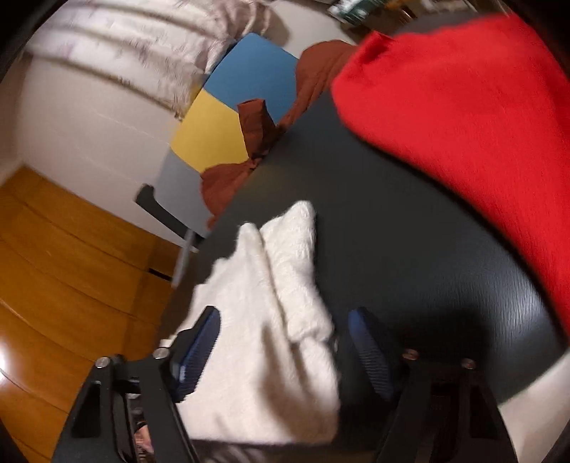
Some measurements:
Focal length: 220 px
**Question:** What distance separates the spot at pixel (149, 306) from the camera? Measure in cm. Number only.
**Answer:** 127.2

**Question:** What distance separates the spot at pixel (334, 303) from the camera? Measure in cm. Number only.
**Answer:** 17.2

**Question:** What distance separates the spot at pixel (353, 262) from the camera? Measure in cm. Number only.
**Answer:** 17.4

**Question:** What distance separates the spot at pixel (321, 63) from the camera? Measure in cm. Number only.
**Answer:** 44.3

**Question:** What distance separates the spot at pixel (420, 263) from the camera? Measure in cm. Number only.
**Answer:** 12.7

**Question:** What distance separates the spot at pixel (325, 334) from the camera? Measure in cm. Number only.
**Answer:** 15.8

